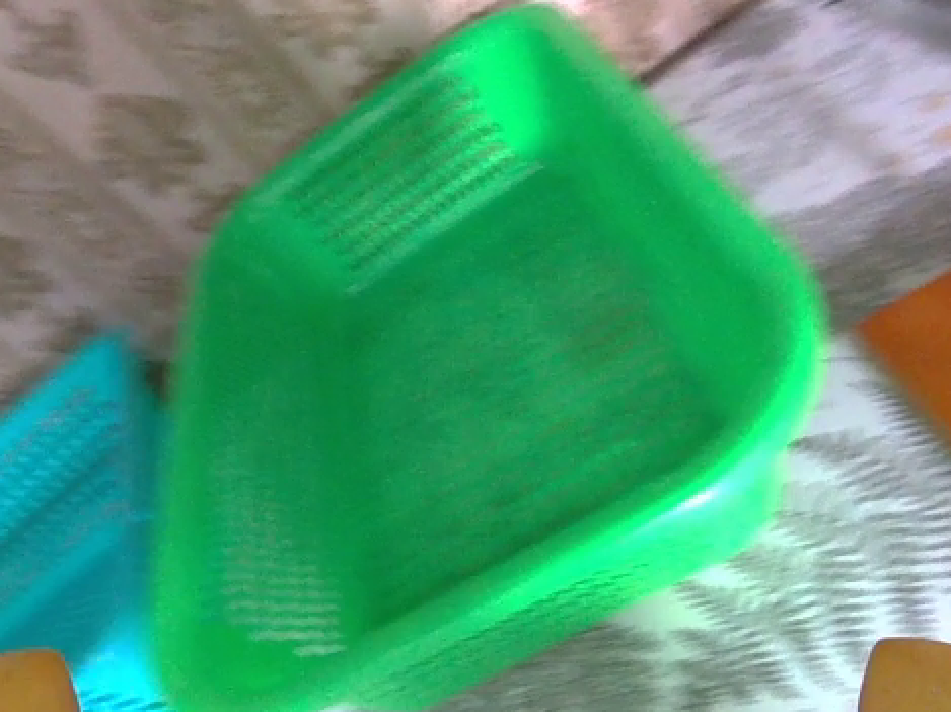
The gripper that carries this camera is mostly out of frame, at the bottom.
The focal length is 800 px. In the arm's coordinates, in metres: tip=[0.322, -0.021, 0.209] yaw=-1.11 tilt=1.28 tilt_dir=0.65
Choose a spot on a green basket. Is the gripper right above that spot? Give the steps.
Green basket: pixel (501, 353)
Going straight down, the gripper lands: below the image
Error right in the image ≈ -0.088 m
Error up in the image ≈ 0.275 m
Image right, in the arm's axes = (cos(yaw), sin(yaw)) = (cos(-1.11), sin(-1.11)) = (0.445, -0.896)
Image up, in the arm's axes = (-sin(yaw), cos(yaw)) = (0.896, 0.445)
Move = error right × image right + error up × image up = -0.088 × (0.445, -0.896) + 0.275 × (0.896, 0.445) = (0.207, 0.201) m
New position = tip + move = (0.322, -0.021) + (0.207, 0.201) = (0.529, 0.180) m
Length of the move = √(0.207² + 0.201²) = 0.289 m
Lined up (within 0.02 m)? 0.289 ≥ 0.02, so no
